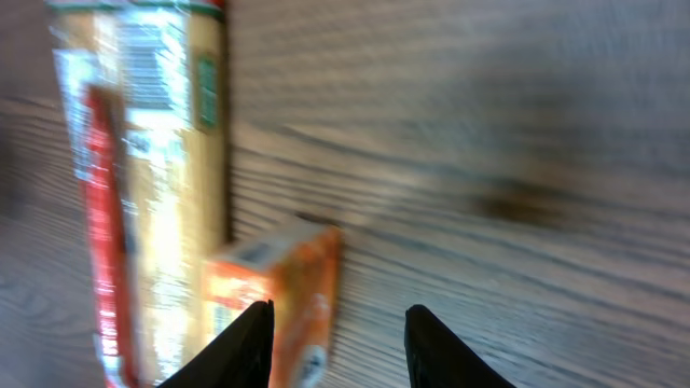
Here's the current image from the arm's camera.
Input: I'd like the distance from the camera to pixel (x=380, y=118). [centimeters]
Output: I'd say 13.0 centimeters.
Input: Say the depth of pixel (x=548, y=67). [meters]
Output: It's roughly 0.105 meters from the lens.
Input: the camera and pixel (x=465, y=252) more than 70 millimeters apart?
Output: yes
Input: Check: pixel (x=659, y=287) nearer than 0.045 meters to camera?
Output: no
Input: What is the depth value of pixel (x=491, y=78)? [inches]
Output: It's roughly 4.4 inches from the lens.
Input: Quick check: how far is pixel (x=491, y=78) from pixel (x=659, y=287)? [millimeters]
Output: About 81 millimeters apart.
